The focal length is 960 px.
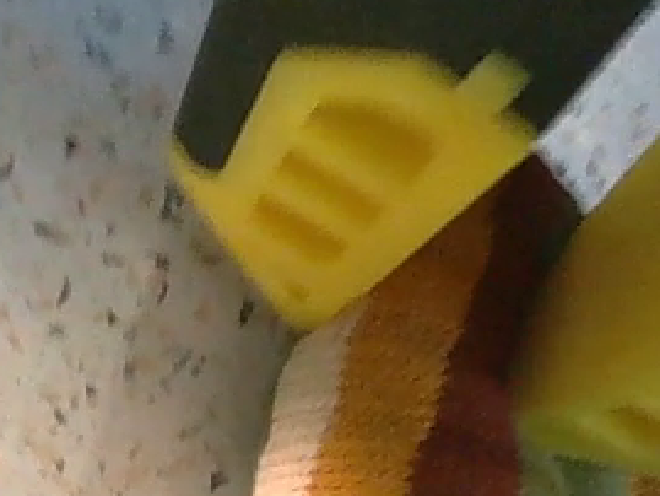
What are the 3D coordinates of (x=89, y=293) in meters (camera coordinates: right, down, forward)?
(-0.030, 0.006, 0.119)

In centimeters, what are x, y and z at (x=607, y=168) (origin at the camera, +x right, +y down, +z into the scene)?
(5.3, -1.5, 18.5)

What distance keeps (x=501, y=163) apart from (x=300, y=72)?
0.02 meters

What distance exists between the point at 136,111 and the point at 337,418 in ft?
0.17

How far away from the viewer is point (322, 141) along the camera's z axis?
7.9cm

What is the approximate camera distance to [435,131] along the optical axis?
0.07 m

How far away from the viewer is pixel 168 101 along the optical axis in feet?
0.44

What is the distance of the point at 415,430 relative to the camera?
0.338 feet

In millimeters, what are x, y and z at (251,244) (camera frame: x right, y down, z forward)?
(-8, 0, 102)

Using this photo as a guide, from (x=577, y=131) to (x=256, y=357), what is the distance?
3.35 inches

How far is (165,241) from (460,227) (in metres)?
0.04

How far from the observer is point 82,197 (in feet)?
0.40

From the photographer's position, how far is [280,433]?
0.11 m

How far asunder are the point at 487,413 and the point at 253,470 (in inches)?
1.36

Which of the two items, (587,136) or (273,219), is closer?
(273,219)

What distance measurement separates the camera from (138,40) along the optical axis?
13.3 cm

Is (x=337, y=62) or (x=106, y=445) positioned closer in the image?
(x=337, y=62)

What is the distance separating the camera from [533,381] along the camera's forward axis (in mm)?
110

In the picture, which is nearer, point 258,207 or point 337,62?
point 337,62

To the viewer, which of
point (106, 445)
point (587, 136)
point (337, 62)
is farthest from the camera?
point (587, 136)

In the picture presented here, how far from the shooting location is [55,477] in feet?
0.36

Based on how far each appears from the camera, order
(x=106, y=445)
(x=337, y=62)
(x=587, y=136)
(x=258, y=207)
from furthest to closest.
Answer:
(x=587, y=136)
(x=106, y=445)
(x=258, y=207)
(x=337, y=62)

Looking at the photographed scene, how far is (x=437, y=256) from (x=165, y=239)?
3.7 centimetres
